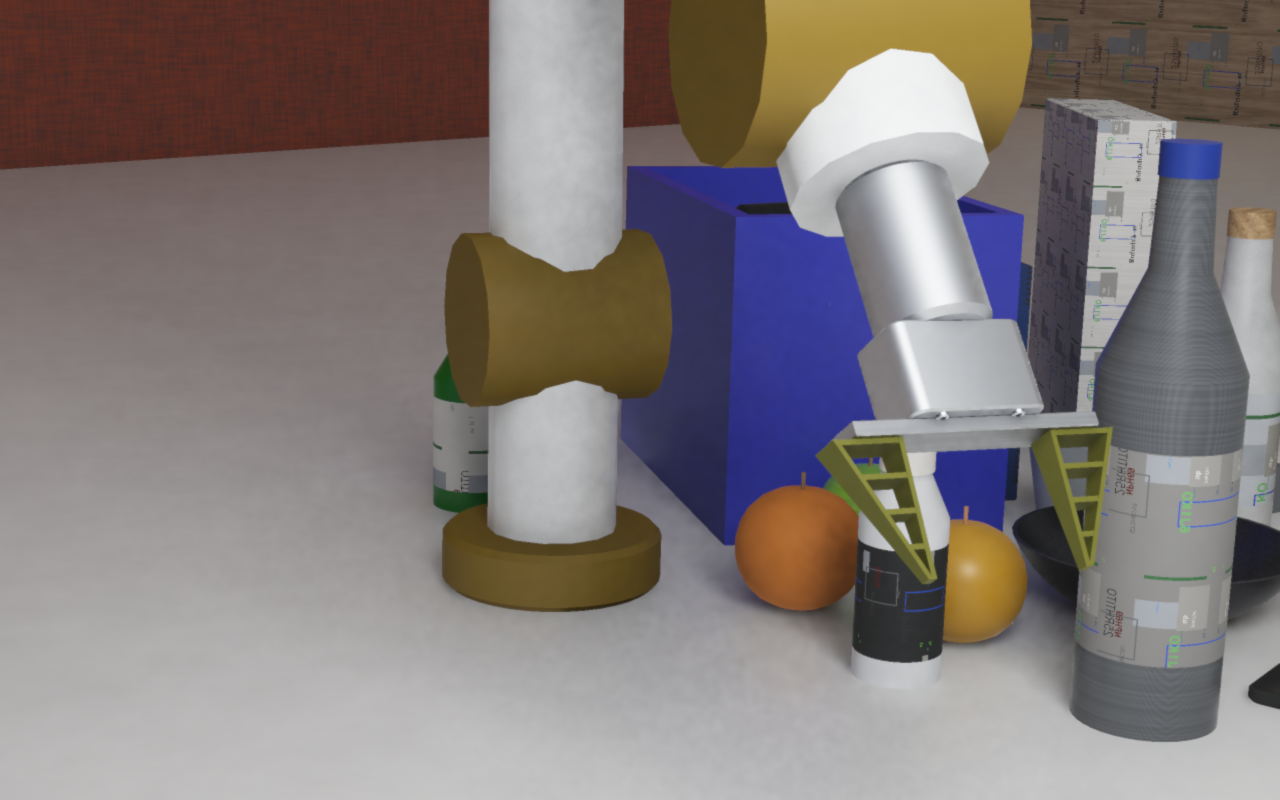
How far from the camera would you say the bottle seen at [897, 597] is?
108.3 cm.
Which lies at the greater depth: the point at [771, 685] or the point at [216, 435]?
The point at [216, 435].
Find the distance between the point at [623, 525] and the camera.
126.3 cm.
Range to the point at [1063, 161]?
154.3 cm.
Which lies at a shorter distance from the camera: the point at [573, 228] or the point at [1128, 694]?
The point at [1128, 694].
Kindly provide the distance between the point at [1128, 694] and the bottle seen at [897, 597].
13.1 cm.
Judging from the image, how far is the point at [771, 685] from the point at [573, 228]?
29.2 cm.
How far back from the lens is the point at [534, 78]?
116.7 cm.
